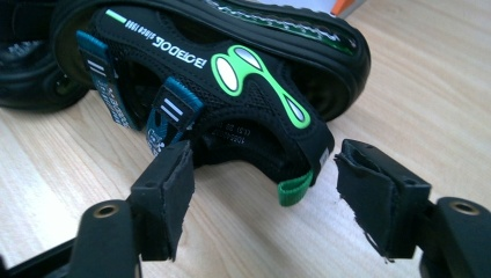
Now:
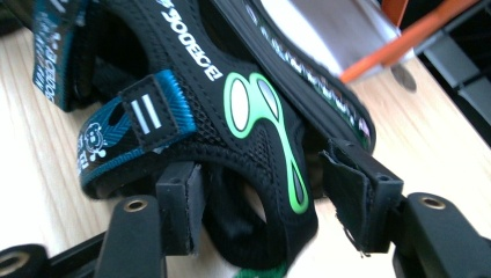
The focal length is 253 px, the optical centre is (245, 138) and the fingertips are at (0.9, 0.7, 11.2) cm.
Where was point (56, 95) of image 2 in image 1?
[129, 123]
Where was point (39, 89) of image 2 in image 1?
[120, 124]
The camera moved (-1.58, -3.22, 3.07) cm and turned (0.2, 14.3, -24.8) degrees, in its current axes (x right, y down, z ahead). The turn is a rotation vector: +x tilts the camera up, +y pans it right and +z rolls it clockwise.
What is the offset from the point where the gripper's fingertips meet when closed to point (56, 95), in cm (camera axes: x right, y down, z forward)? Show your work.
Same point in image 1: (129, 123)
Lens distortion: small
Without the rotation = (129, 123) rotated by (-0.2, -14.3, 24.8) degrees = (64, 52)
Shift in y = 52 - 95 = -43 px
Pixels from centre = 52 - 138 = -86 px
Depth = (focal length · move down - pixels from centre · move ahead) / shift = (253 · (-3.22) - (-86) · 3.07) / (-43) = (-814.66 - (-264.02)) / (-43) = -550.64 / (-43) = 12.8 cm
Right of the camera = (x - centre x) · depth / focal length = (56 - 245) · 12.8 / 253 = -9.6 cm
Down from the camera = (y - centre y) · depth / focal length = (95 - 138) · 12.8 / 253 = -2.2 cm
From the fingertips = (right, down, depth) - fingertips = (-9.6, -2.2, 12.8) - (0.9, 0.7, 11.2) = (-10.5, -2.9, 1.6) cm
Between the fingers? no
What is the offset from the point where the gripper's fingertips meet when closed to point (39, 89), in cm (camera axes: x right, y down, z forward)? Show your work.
Same point in image 1: (120, 124)
Lens distortion: small
Without the rotation = (120, 124) rotated by (-0.2, -14.3, 24.8) degrees = (52, 48)
Shift in y = 48 - 89 = -41 px
Pixels from centre = 48 - 138 = -90 px
Depth = (focal length · move down - pixels from centre · move ahead) / shift = (253 · (-3.22) - (-90) · 3.07) / (-41) = (-814.66 - (-276.3)) / (-41) = -538.36 / (-41) = 13.1 cm
Right of the camera = (x - centre x) · depth / focal length = (39 - 245) · 13.1 / 253 = -10.7 cm
Down from the camera = (y - centre y) · depth / focal length = (89 - 138) · 13.1 / 253 = -2.5 cm
From the fingertips = (right, down, depth) - fingertips = (-10.7, -2.5, 13.1) - (0.9, 0.7, 11.2) = (-11.6, -3.2, 1.9) cm
Between the fingers? no
